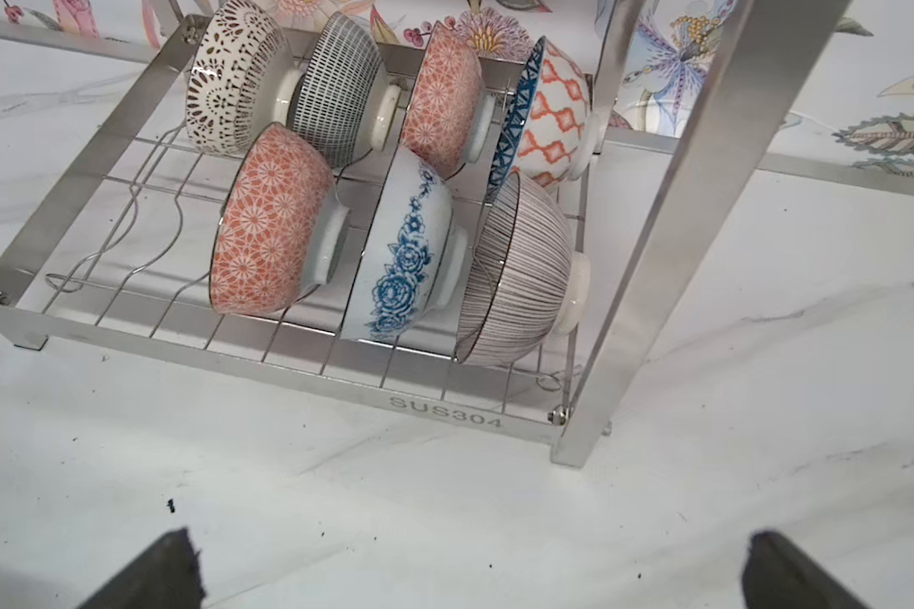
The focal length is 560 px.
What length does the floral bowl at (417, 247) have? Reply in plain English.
Best guess, 94 mm.

